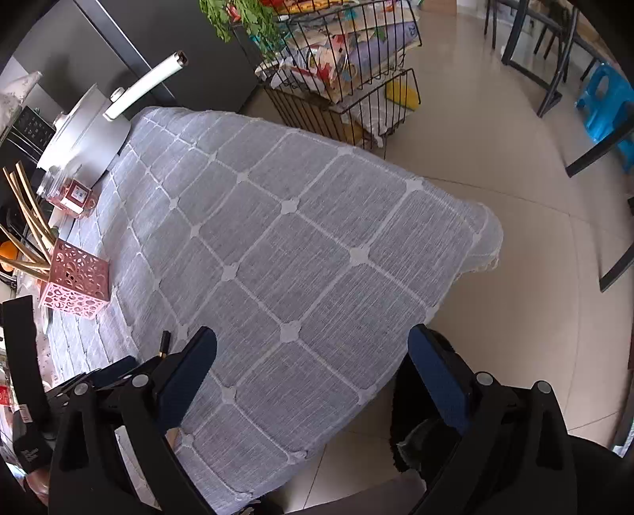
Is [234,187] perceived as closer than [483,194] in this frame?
Yes

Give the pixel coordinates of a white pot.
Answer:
(91, 135)

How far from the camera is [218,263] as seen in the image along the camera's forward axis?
194 mm

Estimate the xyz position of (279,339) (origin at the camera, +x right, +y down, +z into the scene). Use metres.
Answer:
(-0.023, 0.053, 0.160)

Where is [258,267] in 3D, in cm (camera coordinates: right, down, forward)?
(-4.1, 0.4, 18.2)

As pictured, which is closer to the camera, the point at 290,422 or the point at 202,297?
the point at 290,422

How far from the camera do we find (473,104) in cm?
55.6

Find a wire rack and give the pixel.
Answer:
[349,95]

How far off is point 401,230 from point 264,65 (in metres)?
0.51

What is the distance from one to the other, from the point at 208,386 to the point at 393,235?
0.590ft

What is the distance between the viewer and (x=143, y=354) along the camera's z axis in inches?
7.58

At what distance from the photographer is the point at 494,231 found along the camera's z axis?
187 mm

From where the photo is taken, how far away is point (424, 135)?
548 mm

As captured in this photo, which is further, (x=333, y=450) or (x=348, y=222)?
(x=333, y=450)

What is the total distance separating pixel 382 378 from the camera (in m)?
0.14

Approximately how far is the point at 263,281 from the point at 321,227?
0.189ft

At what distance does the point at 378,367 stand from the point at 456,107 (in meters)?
0.81

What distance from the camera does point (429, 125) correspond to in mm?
555

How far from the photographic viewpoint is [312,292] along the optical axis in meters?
0.16
